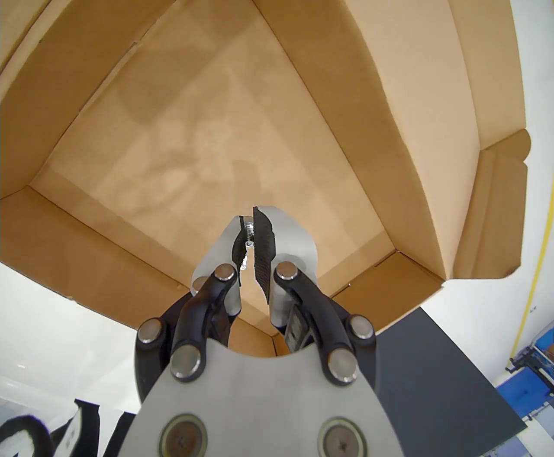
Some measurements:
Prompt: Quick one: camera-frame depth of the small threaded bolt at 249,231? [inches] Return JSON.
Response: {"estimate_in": 5.1}

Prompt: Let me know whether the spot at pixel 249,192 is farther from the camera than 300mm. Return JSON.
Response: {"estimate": false}

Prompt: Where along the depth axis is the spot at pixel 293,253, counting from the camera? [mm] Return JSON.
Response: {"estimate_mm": 98}

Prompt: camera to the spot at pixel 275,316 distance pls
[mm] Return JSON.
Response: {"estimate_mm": 92}

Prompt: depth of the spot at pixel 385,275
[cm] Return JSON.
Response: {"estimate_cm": 24.1}

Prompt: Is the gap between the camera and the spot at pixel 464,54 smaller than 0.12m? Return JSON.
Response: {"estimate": false}

